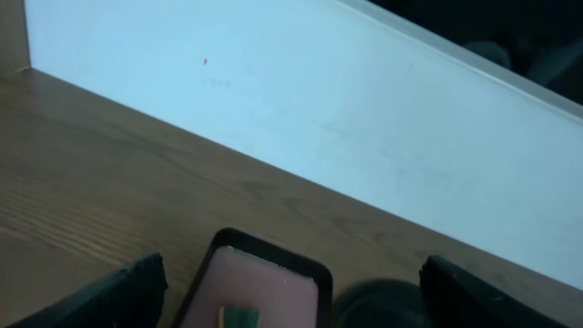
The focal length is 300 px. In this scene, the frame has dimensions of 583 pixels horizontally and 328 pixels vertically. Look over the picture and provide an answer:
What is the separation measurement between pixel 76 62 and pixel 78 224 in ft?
1.269

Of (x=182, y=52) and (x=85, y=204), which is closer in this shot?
(x=85, y=204)

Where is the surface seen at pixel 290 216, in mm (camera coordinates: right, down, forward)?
(-5, 100, 573)

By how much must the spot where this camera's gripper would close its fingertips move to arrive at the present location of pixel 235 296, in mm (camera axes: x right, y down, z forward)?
(-77, 145, 304)

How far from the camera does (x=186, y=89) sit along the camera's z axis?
60.6cm

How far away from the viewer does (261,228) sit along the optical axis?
52.1 centimetres

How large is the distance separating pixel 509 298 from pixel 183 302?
0.382 meters

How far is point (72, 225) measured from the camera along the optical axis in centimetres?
39.3

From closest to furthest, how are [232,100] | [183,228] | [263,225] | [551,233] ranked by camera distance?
[183,228], [263,225], [232,100], [551,233]

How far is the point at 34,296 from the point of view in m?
0.317

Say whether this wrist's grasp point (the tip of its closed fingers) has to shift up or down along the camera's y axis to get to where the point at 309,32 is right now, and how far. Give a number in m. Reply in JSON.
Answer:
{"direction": "up", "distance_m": 0.270}

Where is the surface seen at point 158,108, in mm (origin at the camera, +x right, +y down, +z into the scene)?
(-288, -120, 635)

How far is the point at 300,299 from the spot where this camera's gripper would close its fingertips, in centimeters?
37.6

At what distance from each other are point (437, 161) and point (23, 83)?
857 millimetres

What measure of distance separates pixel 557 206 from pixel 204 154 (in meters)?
0.793

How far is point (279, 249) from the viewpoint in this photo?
45.2 cm

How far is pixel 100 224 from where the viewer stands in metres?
0.410

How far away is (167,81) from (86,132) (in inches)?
6.97

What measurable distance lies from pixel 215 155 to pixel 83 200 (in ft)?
0.847

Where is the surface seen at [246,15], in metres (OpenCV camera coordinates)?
(-0.082, -0.265, 0.522)

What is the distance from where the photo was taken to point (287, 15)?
0.517 metres

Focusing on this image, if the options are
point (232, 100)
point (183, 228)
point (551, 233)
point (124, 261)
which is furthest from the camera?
point (551, 233)

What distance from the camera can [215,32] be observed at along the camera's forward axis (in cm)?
54.3

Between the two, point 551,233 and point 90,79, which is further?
point 551,233

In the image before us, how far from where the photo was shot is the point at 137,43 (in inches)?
22.34

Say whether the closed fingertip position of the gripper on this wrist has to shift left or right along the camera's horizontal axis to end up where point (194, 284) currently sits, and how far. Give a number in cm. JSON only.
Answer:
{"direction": "left", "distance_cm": 12.8}

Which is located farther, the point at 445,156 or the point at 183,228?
the point at 445,156
